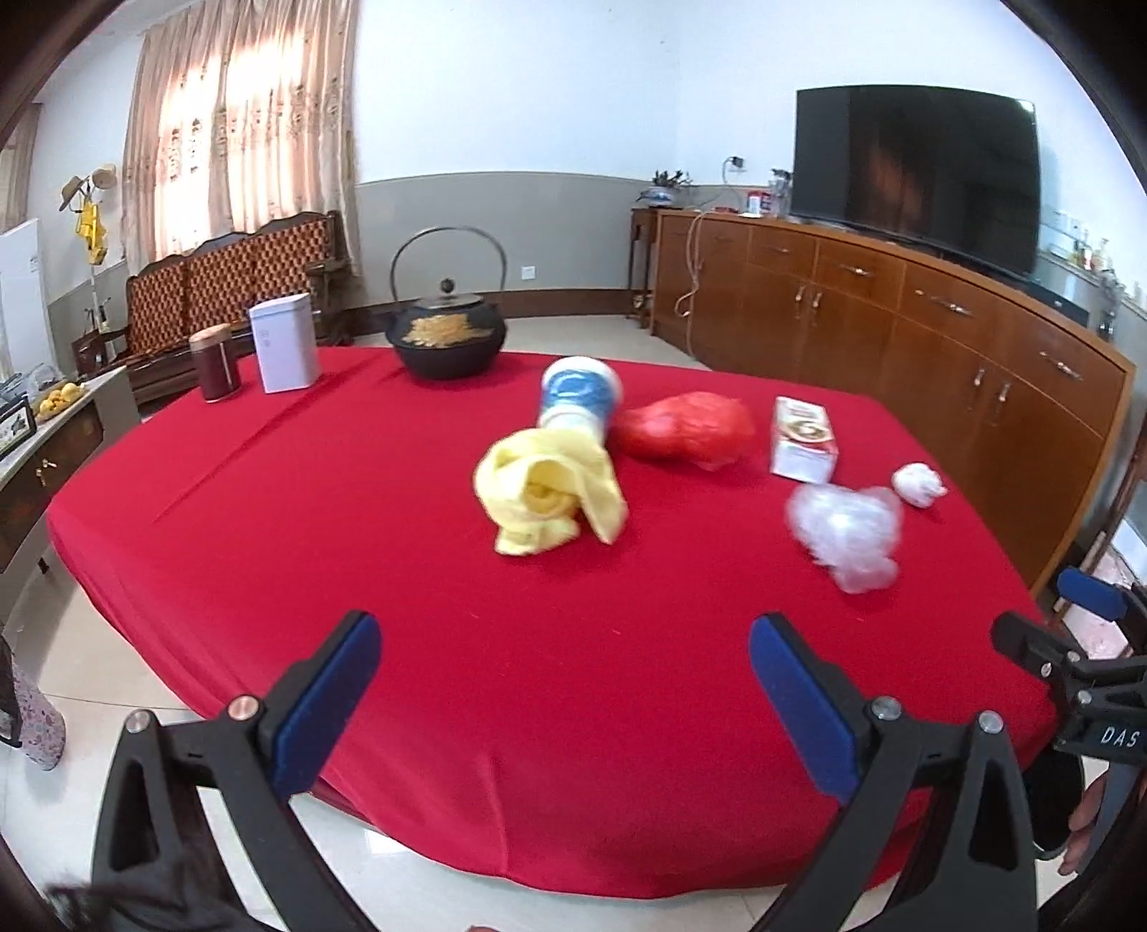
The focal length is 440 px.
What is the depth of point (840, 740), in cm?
6.0
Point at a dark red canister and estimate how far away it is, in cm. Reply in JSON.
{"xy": [214, 362], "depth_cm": 46.7}
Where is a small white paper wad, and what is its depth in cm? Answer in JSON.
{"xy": [917, 484], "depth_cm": 30.5}
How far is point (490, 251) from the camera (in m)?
2.357
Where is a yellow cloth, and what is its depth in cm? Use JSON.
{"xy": [548, 494], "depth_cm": 25.9}
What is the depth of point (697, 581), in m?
0.254
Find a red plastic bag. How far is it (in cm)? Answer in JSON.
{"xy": [684, 429], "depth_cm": 33.3}
